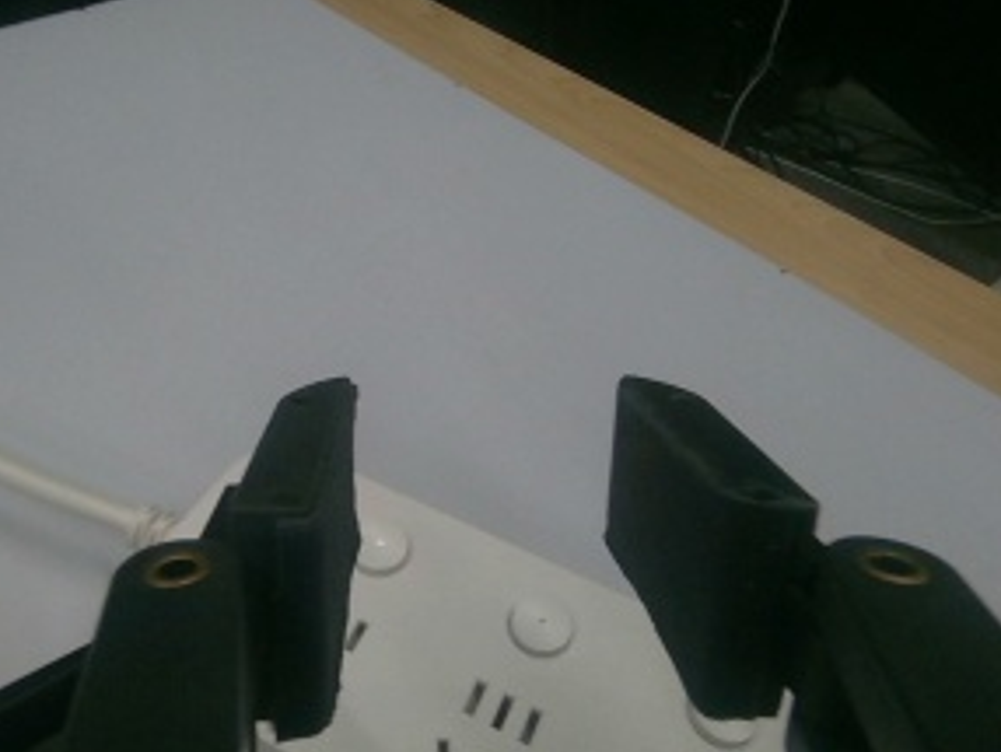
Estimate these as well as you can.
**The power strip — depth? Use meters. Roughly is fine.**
around 0.16 m

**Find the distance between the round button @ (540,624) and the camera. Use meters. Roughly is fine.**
around 0.17 m

